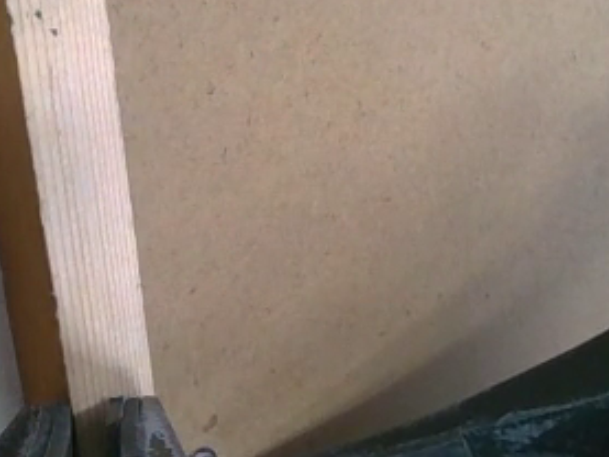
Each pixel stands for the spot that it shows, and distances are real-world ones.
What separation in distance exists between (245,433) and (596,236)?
0.351ft

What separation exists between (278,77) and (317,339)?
5.2 cm

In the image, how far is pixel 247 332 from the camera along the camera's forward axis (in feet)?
0.568

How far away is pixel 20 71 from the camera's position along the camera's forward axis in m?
0.124

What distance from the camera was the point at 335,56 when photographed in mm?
172

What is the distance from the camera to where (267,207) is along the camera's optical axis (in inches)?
6.66

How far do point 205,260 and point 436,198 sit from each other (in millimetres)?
56

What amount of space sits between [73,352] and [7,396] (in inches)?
0.94

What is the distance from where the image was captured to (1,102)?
0.130 m

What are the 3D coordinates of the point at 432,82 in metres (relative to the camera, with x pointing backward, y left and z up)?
(-0.190, -0.023, 0.028)

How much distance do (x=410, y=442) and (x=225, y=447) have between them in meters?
0.034

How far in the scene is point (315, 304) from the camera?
18.3cm

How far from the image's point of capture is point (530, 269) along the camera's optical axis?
224 millimetres

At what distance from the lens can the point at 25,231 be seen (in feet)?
0.445

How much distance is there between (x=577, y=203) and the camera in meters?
0.231

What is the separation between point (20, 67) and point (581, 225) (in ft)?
0.494

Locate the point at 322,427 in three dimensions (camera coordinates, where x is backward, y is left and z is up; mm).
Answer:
(-192, -3, -40)

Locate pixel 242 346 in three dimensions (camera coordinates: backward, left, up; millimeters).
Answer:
(-173, 12, -22)
